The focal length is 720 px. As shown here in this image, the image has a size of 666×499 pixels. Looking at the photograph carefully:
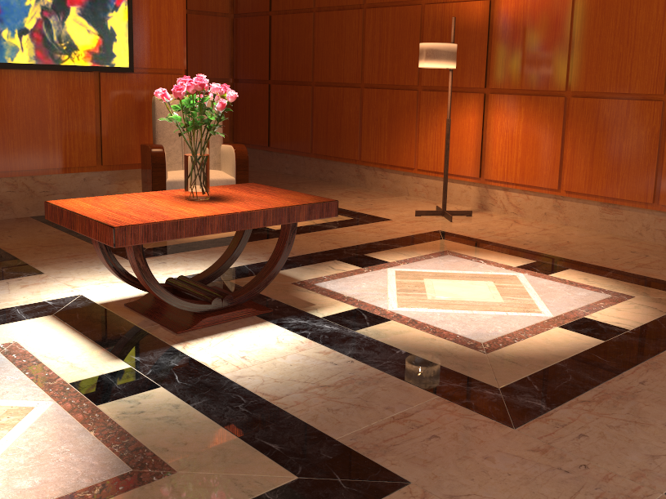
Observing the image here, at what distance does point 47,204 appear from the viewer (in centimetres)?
333

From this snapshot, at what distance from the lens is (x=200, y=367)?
2890mm

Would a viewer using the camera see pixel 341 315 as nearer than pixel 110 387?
No

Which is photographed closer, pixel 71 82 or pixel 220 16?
pixel 71 82

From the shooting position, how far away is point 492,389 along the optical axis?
8.97 ft

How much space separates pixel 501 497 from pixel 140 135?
16.0 ft

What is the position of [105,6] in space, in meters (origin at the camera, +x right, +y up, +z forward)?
(-1.79, 1.91, 5.64)

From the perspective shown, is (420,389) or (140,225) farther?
(140,225)

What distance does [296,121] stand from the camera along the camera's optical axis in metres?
8.30

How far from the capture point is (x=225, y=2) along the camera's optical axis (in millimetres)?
8835

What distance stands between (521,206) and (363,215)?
1382 mm

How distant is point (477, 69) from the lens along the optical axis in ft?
20.6

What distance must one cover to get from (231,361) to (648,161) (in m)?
3.73

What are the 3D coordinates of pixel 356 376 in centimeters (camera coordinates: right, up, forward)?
(9, -49, 283)

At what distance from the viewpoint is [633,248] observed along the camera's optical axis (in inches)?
201

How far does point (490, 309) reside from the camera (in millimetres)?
3679

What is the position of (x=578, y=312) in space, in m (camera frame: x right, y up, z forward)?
(1.25, -0.32, 3.65)

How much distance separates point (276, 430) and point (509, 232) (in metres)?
3.60

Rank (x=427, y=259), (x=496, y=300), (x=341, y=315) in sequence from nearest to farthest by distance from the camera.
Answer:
1. (x=341, y=315)
2. (x=496, y=300)
3. (x=427, y=259)

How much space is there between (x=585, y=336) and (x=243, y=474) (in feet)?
6.10

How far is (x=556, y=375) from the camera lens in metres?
2.87

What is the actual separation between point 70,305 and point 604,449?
2.52m

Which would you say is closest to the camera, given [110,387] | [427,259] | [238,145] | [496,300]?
[110,387]
